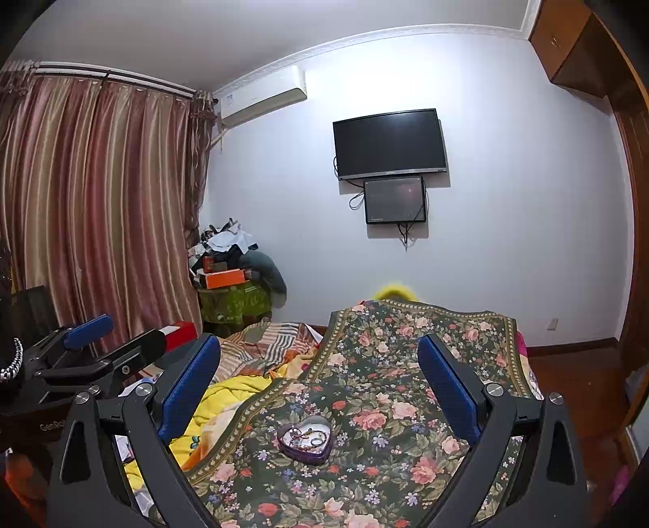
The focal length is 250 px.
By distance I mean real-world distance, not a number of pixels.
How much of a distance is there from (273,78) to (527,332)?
273.0cm

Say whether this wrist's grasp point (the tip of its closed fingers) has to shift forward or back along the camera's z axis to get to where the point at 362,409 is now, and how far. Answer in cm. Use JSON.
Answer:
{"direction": "forward", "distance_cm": 30.6}

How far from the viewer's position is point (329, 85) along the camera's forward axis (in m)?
1.558

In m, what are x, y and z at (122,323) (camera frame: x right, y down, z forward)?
(-1.337, 0.381, 1.322)

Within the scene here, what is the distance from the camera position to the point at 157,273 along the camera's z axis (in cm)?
163.1

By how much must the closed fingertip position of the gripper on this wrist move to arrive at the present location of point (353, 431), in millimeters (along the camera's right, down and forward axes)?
(67, 261, 256)

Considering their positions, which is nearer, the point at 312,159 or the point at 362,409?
the point at 362,409

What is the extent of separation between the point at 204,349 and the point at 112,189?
1950mm

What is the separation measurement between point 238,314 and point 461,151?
1867mm

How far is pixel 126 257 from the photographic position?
4.700 feet

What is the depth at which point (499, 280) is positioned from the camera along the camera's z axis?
1.313 metres

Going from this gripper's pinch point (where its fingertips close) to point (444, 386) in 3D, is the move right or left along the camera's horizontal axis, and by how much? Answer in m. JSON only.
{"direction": "right", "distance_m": 0.057}

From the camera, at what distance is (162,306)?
1.637 meters

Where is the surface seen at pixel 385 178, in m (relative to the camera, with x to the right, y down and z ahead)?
(0.437, -0.569, 1.474)

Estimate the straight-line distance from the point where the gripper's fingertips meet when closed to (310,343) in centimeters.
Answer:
113.5

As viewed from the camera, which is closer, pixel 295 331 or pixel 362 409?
pixel 362 409

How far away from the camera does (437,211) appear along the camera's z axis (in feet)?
4.677

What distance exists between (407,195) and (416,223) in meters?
0.197

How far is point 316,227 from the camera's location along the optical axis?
1806 millimetres

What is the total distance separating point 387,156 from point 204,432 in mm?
1632

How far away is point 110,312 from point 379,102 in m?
2.339

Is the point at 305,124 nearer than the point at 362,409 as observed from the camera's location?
No

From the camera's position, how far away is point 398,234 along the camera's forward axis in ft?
5.139

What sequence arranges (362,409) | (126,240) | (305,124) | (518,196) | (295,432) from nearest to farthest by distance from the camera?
1. (295,432)
2. (362,409)
3. (518,196)
4. (126,240)
5. (305,124)

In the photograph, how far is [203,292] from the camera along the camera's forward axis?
1764mm

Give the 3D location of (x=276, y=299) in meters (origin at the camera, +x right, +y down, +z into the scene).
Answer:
(-0.333, 0.260, 2.068)

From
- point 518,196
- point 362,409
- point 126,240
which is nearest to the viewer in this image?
point 362,409
